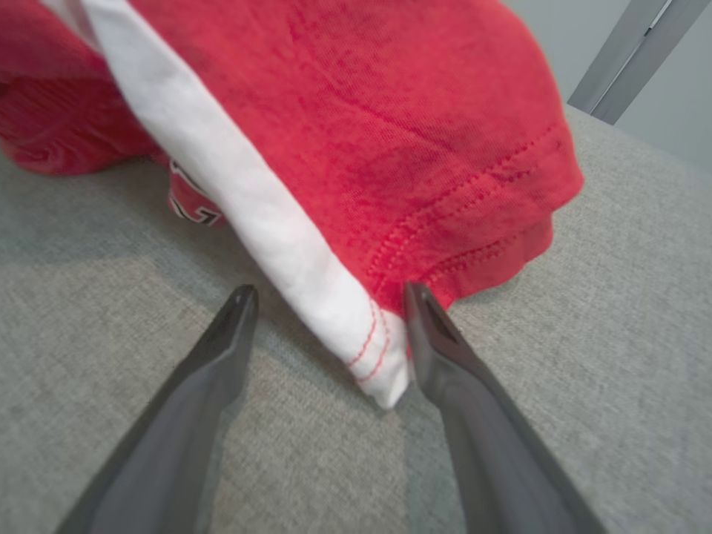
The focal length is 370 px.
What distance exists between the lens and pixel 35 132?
0.341ft

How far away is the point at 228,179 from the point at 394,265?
5.0cm

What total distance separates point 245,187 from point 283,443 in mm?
63

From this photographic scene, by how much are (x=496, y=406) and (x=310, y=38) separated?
82 mm

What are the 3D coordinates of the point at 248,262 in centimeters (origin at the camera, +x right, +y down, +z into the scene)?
(-3.5, -0.2, 11.7)

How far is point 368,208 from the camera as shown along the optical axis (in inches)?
3.59

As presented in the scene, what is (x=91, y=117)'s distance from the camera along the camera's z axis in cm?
10.4

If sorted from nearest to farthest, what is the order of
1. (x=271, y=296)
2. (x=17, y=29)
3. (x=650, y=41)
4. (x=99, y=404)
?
(x=17, y=29), (x=99, y=404), (x=271, y=296), (x=650, y=41)

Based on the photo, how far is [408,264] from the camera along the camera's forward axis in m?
0.100

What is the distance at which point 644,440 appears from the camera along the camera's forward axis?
106mm

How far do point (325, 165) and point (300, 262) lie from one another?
2.8cm

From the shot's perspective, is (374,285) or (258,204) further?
(374,285)

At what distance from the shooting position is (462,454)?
0.241ft

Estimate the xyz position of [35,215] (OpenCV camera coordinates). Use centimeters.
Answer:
(-11.0, -1.8, 11.2)

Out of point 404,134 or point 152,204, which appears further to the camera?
point 152,204

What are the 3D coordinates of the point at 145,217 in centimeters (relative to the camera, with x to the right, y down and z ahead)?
(-7.4, -1.7, 12.0)

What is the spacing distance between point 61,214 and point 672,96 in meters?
0.629

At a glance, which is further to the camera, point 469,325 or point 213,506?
point 469,325

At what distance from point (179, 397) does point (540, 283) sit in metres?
0.122

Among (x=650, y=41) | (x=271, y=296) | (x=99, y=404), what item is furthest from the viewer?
(x=650, y=41)

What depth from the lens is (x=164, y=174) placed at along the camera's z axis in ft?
0.438

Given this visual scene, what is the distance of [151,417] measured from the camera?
0.060 m

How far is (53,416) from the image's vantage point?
0.082 metres
